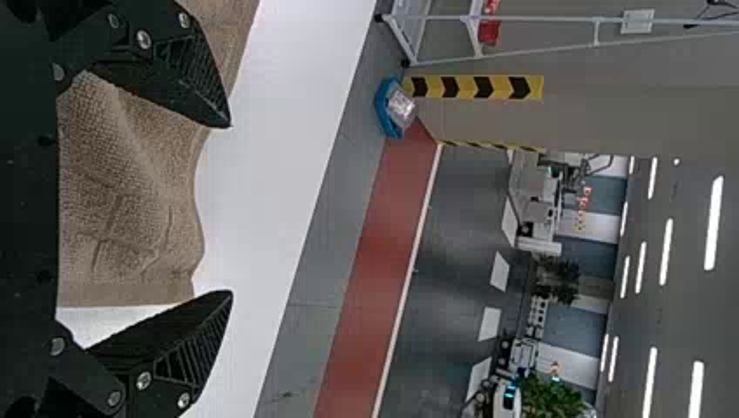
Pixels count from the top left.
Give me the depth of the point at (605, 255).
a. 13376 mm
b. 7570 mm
a
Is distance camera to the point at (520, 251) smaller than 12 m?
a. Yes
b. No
a
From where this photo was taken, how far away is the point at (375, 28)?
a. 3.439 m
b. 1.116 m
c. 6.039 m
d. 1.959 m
d
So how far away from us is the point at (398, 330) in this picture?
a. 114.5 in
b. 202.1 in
a
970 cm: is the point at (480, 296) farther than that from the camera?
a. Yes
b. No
b
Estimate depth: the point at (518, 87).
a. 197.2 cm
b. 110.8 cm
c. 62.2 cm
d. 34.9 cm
a
